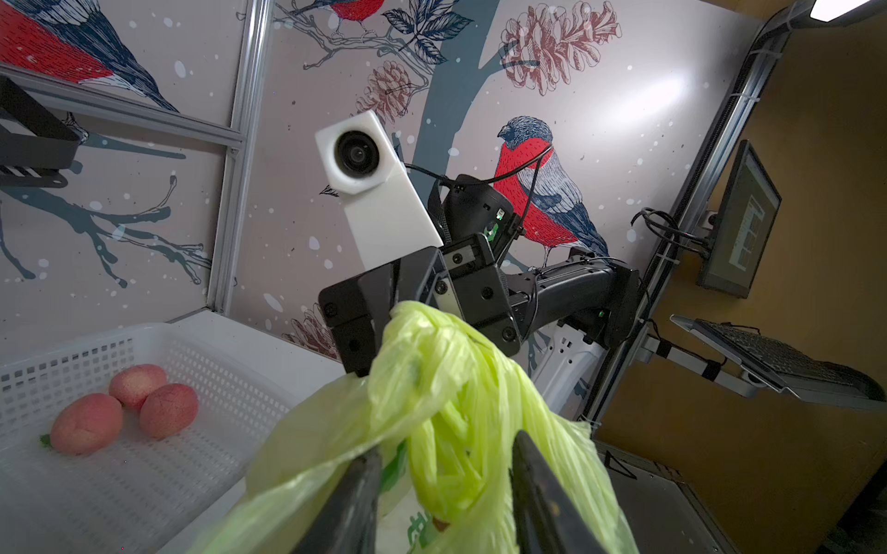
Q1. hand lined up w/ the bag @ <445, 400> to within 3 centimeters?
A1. Yes

